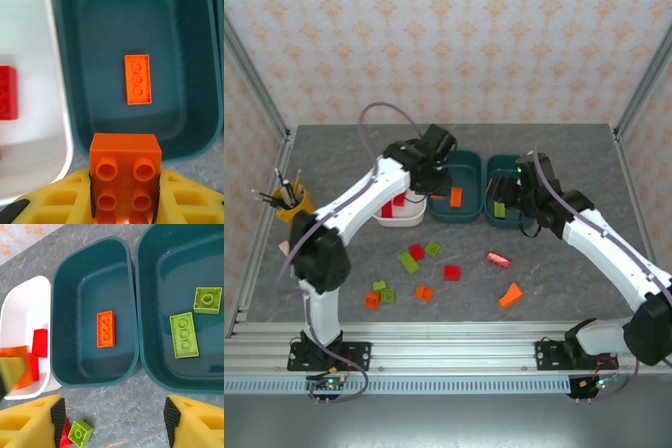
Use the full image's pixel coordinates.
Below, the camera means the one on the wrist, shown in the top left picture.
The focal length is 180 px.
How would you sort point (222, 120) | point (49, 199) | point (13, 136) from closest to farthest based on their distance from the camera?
point (49, 199) → point (222, 120) → point (13, 136)

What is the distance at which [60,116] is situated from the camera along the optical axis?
243 mm

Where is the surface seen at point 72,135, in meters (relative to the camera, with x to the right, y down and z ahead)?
(-0.038, 0.023, 0.184)

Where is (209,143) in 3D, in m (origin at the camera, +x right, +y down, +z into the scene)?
(0.106, 0.034, 0.194)

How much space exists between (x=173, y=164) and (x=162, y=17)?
0.686 ft

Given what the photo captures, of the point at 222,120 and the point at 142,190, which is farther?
the point at 222,120

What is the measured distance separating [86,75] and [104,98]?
0.040 metres

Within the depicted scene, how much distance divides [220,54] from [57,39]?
173mm

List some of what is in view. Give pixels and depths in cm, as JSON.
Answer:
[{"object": "white tub", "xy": [31, 158], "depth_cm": 24.3}, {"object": "orange brick", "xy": [125, 161], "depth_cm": 8.1}]

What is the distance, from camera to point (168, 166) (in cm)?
25.8

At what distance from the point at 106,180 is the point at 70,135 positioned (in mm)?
112

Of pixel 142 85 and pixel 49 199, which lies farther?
pixel 142 85

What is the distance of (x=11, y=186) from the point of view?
0.206 m

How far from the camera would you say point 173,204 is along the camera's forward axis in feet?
0.194

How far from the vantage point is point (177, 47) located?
25.3 cm

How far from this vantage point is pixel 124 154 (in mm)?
81

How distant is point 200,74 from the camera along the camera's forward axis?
0.721 ft

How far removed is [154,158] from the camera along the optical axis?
3.17 inches
